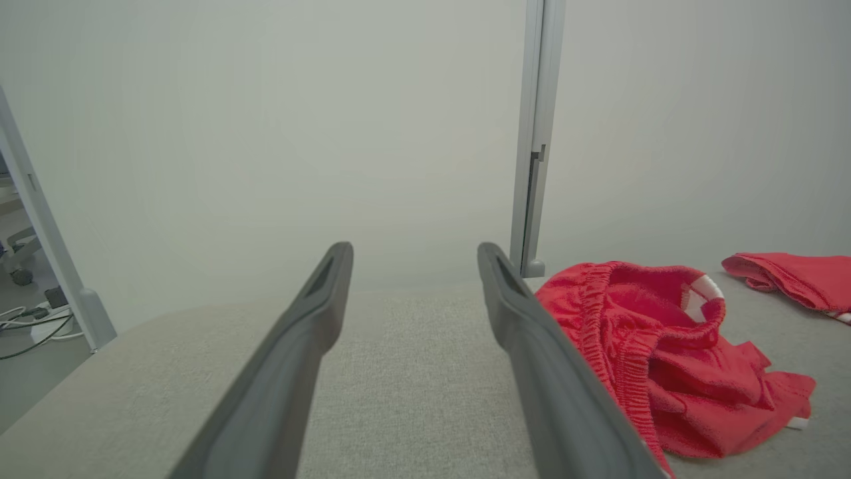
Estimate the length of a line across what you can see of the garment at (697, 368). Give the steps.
Actual size ≈ 15.1 cm
Edges: (618, 262), (754, 446)
Size in pixels = √((754 - 618)² + (446 - 262)²) = 229 px
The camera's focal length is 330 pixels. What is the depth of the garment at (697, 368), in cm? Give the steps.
Distance from the camera = focal length × actual size / size in pixels = 330 × 15.1 / 229 = 21.8 cm
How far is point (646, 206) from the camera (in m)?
0.719
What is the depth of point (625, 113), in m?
0.639
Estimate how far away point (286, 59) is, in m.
0.564
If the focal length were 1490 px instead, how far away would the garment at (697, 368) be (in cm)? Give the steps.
Distance from the camera = focal length × actual size / size in pixels = 1490 × 15.1 / 229 = 98.2 cm
